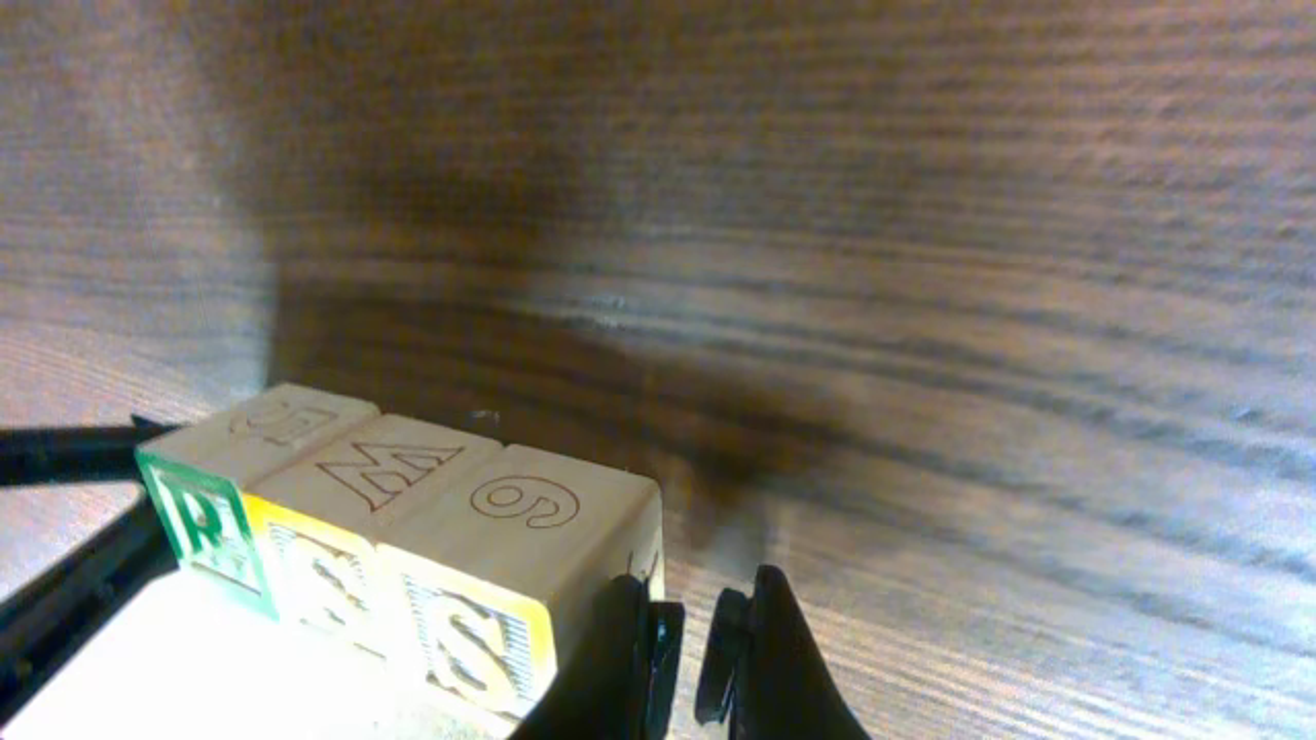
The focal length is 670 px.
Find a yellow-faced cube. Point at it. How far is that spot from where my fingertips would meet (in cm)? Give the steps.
Where the fingertips would meet: at (650, 613), depth ~ 9.5 cm
Yellow-faced cube: at (504, 556), depth ~ 9.0 cm
Ahead = object depth - fingertip depth = 9.0 - 9.5 = -0.5 cm
Right of the fingertips ~ -2.0 cm
Down from the fingertips ~ -1.0 cm
Total distance = sqrt(ahead**2 + right**2 + down**2) = sqrt((-0.5)**2 + (-2.0)**2 + (-1.0)**2) = 2.3 cm
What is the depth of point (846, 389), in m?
0.086
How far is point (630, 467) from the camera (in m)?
0.107
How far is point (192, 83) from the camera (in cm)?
12.2
